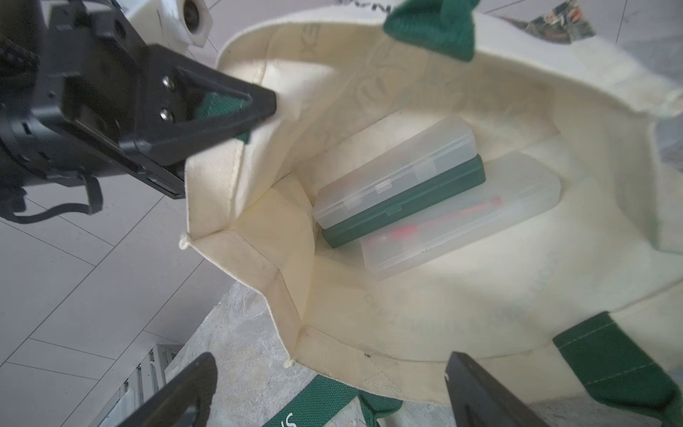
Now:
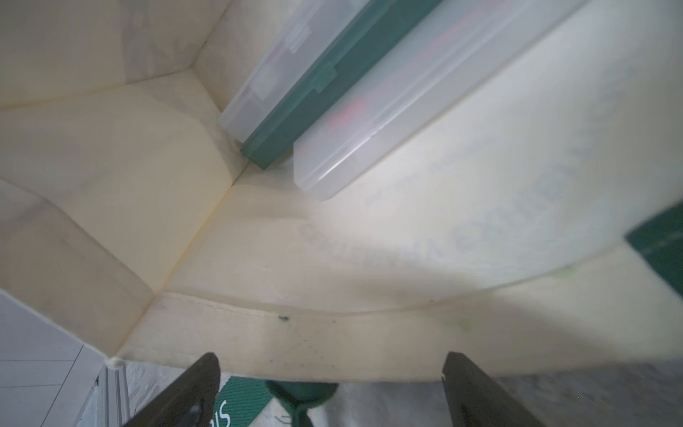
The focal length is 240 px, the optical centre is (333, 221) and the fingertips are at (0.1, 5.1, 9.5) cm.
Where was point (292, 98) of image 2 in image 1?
[368, 214]
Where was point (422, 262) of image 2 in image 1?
[450, 335]
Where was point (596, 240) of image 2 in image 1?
[540, 338]
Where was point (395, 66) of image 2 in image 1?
[437, 217]
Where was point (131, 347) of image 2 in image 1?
[298, 356]
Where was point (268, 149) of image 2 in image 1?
[342, 237]
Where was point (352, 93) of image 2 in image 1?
[406, 221]
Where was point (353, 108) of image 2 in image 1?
[407, 232]
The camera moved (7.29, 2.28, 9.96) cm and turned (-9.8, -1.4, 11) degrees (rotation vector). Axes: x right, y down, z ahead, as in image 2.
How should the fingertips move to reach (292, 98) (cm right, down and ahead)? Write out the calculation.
Match in image 1: (368, 214)
Lens distortion: small
With the camera's turn undone = (368, 214) rotated by (9.8, 1.4, -11) degrees = (369, 165)
Disparity in x = 369 - 292 = 77 px
Pixels from centre = 369 - 333 = 36 px
Depth = (focal length · move right - pixels from centre · move ahead) / disparity = (240 · 7.29 - 36 · 9.96) / 77 = (1749.6 - 358.56) / 77 = 1391.04 / 77 = 18.1 cm
Right of the camera ≈ -3.1 cm
Down from the camera ≈ -8.7 cm
Offset = (right, down, depth) - fingertips = (-3.1, -8.7, 18.1) - (0.1, 5.1, 9.5) = (-3.2, -13.8, 8.6) cm
Between the fingers? no
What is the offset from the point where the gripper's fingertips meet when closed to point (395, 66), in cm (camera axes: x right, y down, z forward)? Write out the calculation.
Match in image 1: (437, 217)
Lens distortion: small, but non-square pixels can throw off triangulation
Depth ≈ 15.2 cm
Right of the camera ≈ 4.0 cm
Down from the camera ≈ -9.2 cm
Offset = (right, down, depth) - fingertips = (4.0, -9.2, 15.2) - (0.1, 5.1, 9.5) = (3.9, -14.3, 5.7) cm
Between the fingers? no
